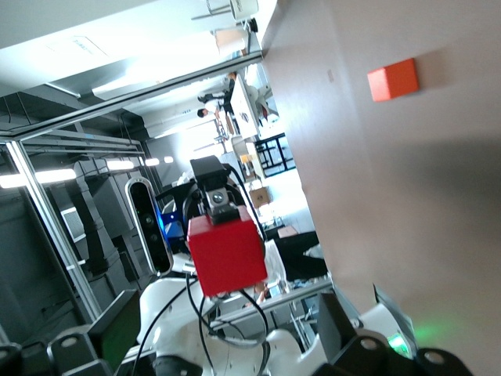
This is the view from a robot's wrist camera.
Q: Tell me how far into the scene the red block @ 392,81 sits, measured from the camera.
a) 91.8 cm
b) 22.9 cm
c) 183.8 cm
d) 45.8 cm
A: d)
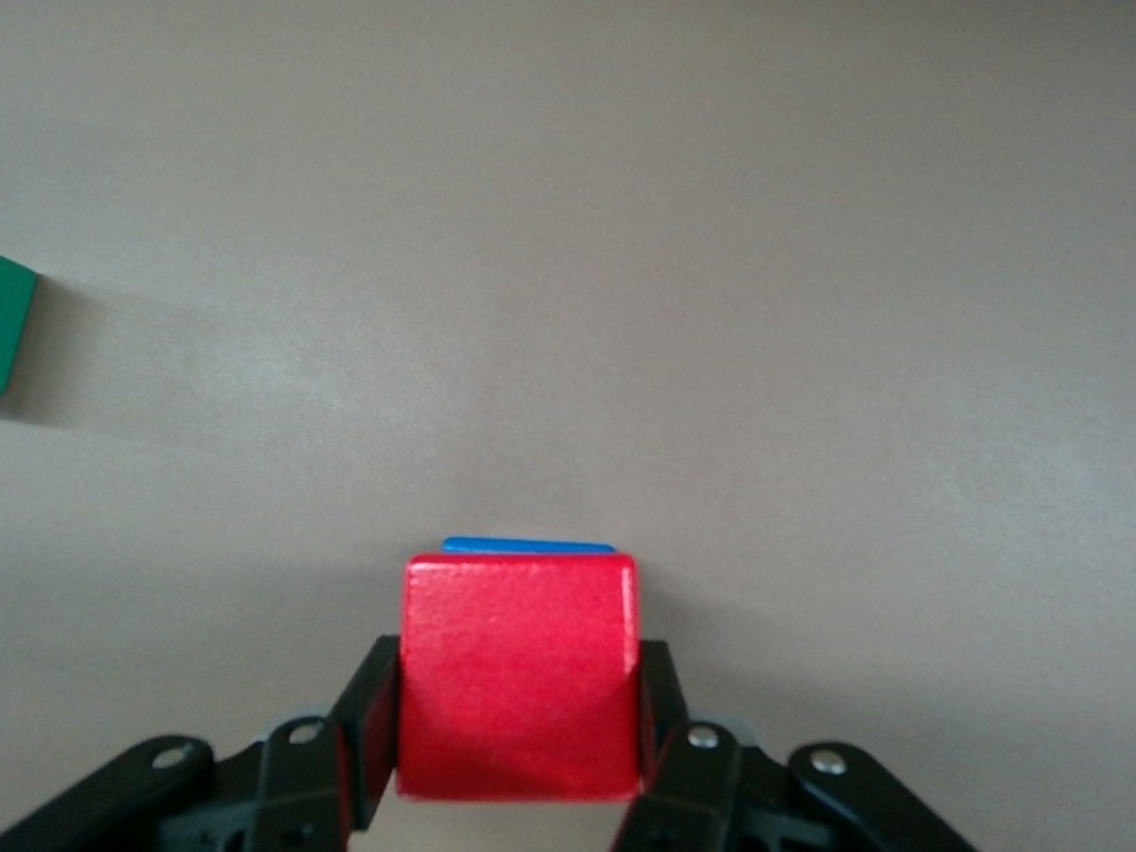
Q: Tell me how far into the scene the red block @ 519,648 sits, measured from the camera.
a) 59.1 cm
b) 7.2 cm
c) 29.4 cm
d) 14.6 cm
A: d)
